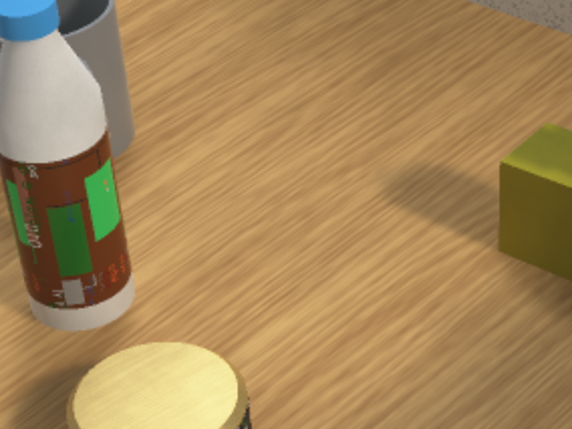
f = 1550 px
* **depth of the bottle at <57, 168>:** 75.0 cm
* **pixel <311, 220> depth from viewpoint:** 87.4 cm
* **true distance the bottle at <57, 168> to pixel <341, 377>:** 17.3 cm
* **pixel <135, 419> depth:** 70.0 cm
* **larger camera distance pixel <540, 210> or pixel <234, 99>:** Pixel <234, 99>
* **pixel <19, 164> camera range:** 75.1 cm
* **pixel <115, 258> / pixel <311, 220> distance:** 12.8 cm
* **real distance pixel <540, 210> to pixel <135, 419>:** 24.3 cm
